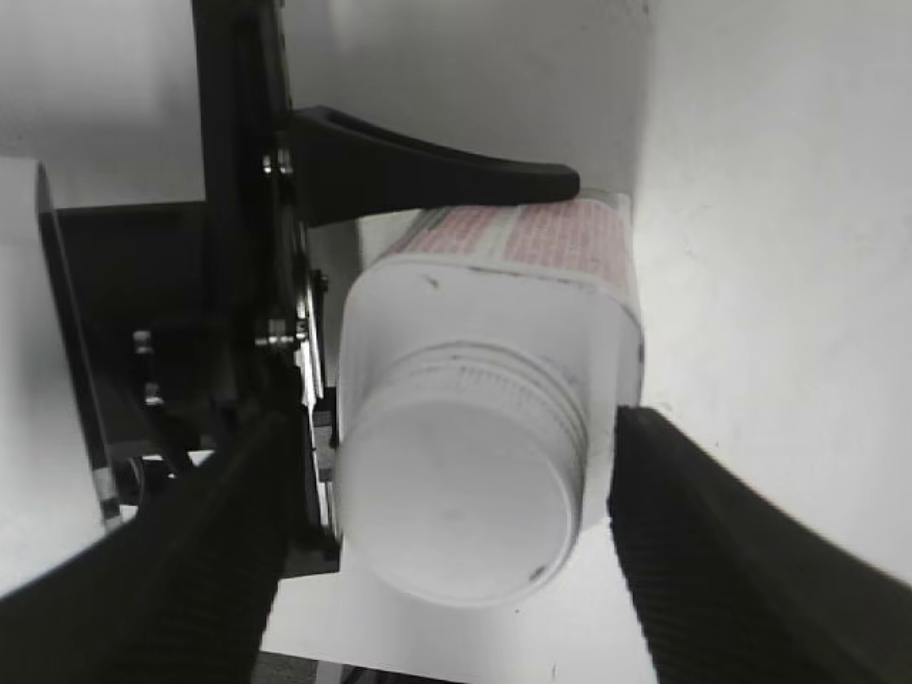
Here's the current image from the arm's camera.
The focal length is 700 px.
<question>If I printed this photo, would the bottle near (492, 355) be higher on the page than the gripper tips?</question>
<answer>yes</answer>
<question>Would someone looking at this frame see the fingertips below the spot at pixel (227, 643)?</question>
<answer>no</answer>
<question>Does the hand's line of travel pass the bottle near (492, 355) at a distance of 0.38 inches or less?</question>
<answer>no</answer>
